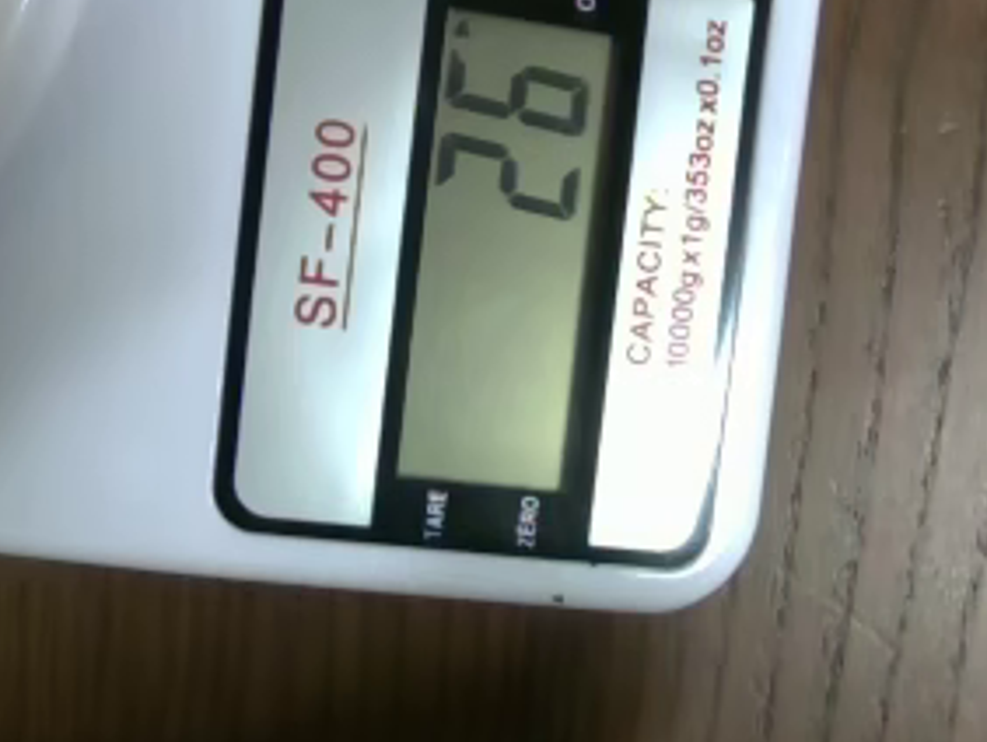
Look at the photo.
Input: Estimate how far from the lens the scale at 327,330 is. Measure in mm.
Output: It's 125 mm away.
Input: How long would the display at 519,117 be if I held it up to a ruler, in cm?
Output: It's about 5.2 cm long.
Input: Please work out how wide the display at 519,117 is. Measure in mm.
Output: Just about 19 mm.
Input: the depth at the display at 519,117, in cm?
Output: I'd say 12.7 cm.
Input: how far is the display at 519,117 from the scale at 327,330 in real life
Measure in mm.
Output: approx 32 mm
